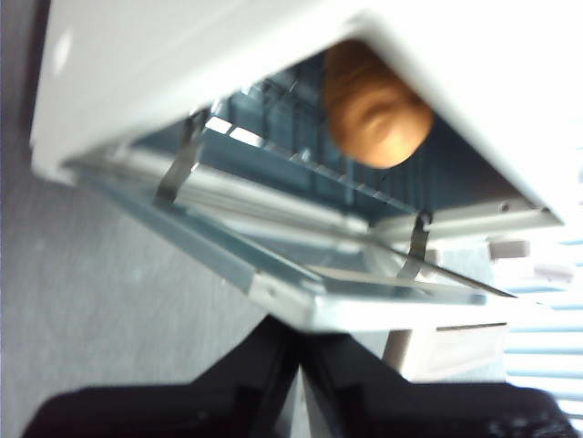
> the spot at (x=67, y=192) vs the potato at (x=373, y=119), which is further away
The spot at (x=67, y=192)
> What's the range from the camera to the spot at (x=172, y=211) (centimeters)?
14.3 cm
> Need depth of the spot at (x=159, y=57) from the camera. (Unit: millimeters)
136 mm
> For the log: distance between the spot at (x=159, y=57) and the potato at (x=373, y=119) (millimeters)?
96 mm
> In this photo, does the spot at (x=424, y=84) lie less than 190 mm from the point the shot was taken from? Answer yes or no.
Yes
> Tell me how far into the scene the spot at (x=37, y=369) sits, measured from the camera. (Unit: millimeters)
208 mm
